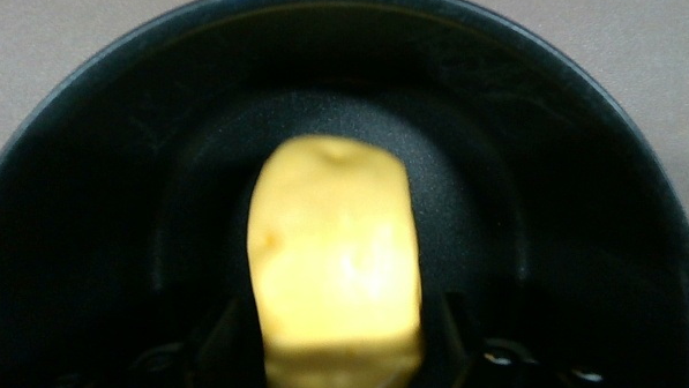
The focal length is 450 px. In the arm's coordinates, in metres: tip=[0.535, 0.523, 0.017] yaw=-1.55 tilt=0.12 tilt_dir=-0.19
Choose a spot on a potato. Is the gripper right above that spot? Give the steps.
Potato: at (332, 261)
Spot straight below the gripper: (341, 308)
Offset right in the image ~ 0.000 m
Offset up in the image ~ 0.026 m
Image right, in the arm's axes = (cos(yaw), sin(yaw)) = (cos(-1.55), sin(-1.55)) = (0.021, -1.000)
Image up, in the arm's axes = (-sin(yaw), cos(yaw)) = (1.000, 0.021)
Move = offset right * image right + offset up * image up = 0.000 * (0.021, -1.000) + 0.026 * (1.000, 0.021) = (0.026, 0.001) m
Target = tip + move = (0.535, 0.523) + (0.026, 0.001) = (0.561, 0.524) m
Length of the move = sqrt(0.026**2 + 0.001**2) = 0.026 m
Lined up (within 0.02 m)? 0.026 >= 0.02, so no
